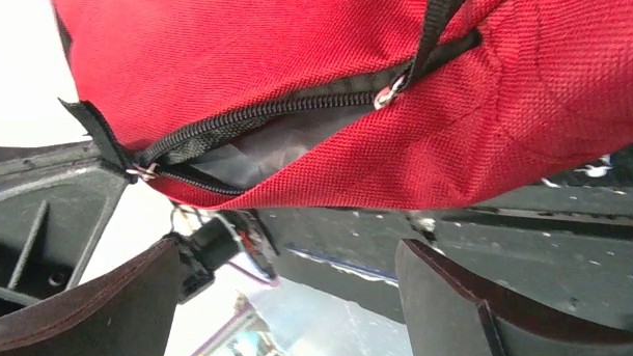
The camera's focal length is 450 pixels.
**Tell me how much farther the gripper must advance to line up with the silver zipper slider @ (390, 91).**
0.02m

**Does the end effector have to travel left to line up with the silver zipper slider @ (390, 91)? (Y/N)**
N

